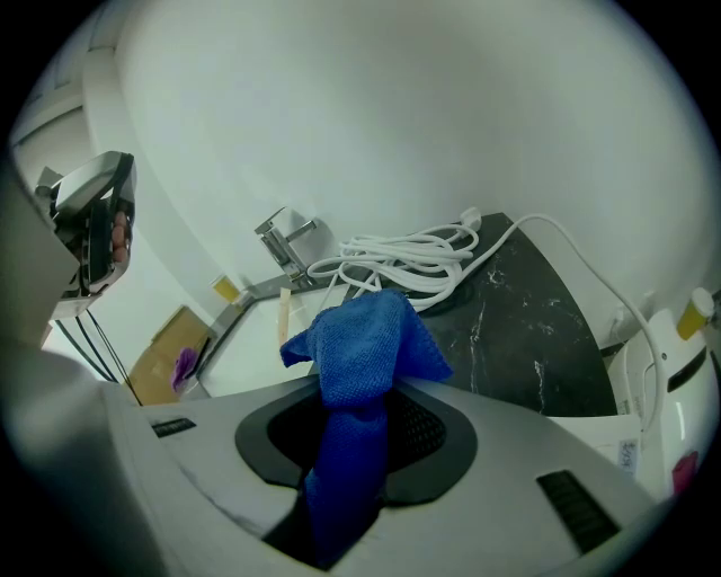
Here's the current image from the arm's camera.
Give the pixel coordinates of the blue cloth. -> x=364, y=345
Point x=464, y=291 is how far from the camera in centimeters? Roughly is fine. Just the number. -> 20
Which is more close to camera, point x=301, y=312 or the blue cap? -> no blue cap visible
